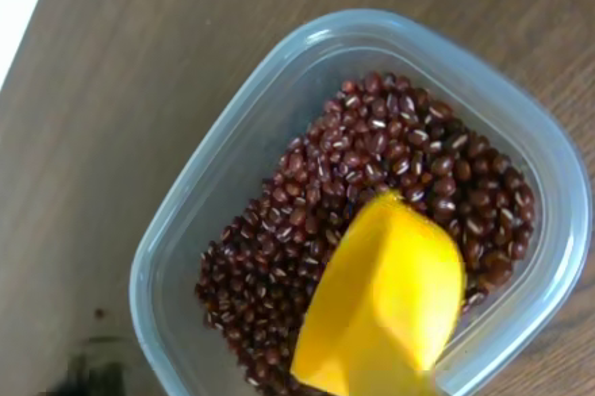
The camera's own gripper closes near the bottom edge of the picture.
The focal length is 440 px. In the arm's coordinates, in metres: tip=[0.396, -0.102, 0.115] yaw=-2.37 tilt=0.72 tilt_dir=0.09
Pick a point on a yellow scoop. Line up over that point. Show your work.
Yellow scoop: at (384, 310)
Going straight down, the gripper lands at: (414, 303)
Error right in the image ≈ 0.016 m (measured in the arm's xy plane; from this camera angle, the point appears left of the landing spot)
Error up in the image ≈ 0.012 m
Image right, in the arm's axes = (cos(yaw), sin(yaw)) = (cos(-2.37), sin(-2.37)) = (-0.717, -0.697)
Image up, in the arm's axes = (-sin(yaw), cos(yaw)) = (0.697, -0.717)
Move = error right * image right + error up * image up = 0.016 * (-0.717, -0.697) + 0.012 * (0.697, -0.717) = (-0.003, -0.020) m
Goal = tip + move = (0.396, -0.102) + (-0.003, -0.020) = (0.393, -0.122) m
Distance to move = sqrt((-0.003)^2 + (-0.020)^2) = 0.02022 m
Lined up before moving (within 0.02 m)? 0.02022 >= 0.02, so no
